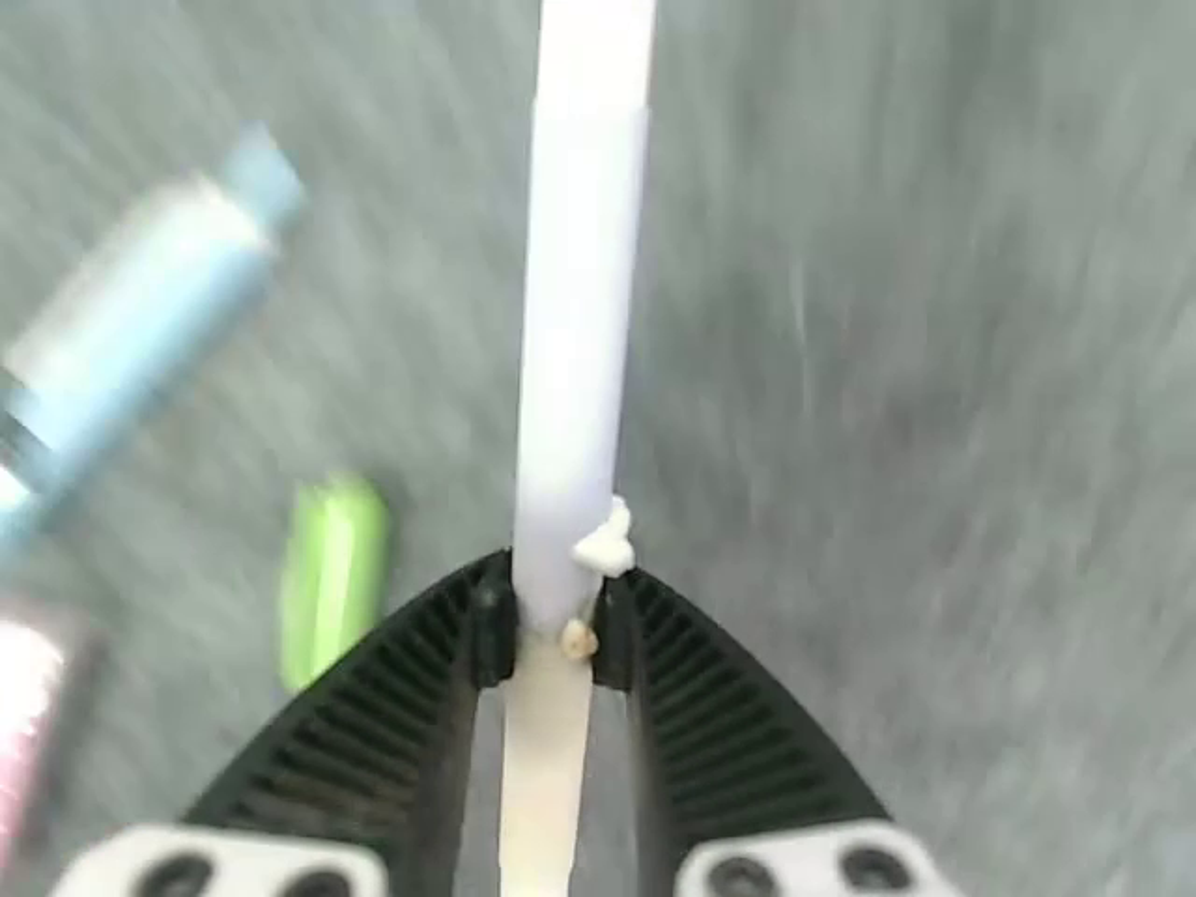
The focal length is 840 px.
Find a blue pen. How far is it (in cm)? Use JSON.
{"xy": [148, 355], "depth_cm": 15.1}
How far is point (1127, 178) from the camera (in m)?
0.17
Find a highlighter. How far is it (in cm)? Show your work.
Pixel: (333, 574)
Opposite edges: (282, 578), (382, 591)
Apparent size = √((382 - 282)² + (591 - 578)²) = 101 px
Actual size ≈ 2.0 cm
Distance = focal length × actual size / apparent size = 840 × 2.0 / 101 = 16.6 cm
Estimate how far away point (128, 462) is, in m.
0.16
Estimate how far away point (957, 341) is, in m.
0.17
